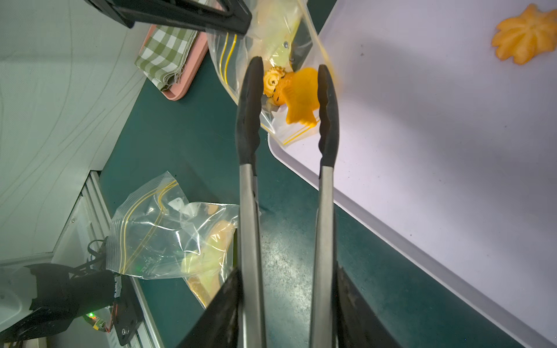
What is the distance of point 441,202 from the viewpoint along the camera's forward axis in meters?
0.180

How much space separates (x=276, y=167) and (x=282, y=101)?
0.390 feet

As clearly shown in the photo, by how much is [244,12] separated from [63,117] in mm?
553

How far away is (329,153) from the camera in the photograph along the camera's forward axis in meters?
0.093

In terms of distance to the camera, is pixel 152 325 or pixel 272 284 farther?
pixel 152 325

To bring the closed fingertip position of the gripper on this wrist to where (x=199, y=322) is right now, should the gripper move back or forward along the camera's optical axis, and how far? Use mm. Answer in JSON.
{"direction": "back", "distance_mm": 35}

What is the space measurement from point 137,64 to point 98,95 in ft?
0.382

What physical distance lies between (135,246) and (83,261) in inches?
14.31

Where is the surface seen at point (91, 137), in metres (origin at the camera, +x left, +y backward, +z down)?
(0.486, -0.486, -0.076)

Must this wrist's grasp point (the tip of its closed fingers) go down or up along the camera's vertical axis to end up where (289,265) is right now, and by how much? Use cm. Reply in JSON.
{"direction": "down", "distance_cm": 5.9}

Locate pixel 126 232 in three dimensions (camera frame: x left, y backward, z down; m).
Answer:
(0.229, -0.280, 0.084)

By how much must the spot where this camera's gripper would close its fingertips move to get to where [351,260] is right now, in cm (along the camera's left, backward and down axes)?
(-6.9, -11.4, 4.0)

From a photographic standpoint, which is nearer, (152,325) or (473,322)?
(473,322)

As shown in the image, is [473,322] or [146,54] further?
[146,54]

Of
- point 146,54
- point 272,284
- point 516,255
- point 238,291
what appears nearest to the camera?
point 238,291

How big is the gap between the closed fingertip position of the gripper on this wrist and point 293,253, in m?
0.151

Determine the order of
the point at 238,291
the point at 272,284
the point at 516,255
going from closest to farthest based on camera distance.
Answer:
1. the point at 238,291
2. the point at 516,255
3. the point at 272,284

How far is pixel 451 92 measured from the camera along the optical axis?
188mm

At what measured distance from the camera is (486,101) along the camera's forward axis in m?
0.175

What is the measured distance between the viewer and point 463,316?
163mm

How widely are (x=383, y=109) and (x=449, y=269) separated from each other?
0.503ft

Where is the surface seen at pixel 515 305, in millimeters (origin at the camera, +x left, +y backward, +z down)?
(-176, -150, 98)

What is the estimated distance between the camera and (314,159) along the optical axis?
0.242 metres

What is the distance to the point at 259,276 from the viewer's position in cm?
7.2

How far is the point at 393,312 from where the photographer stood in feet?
0.610

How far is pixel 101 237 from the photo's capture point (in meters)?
0.466

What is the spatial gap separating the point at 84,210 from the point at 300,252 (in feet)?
2.075
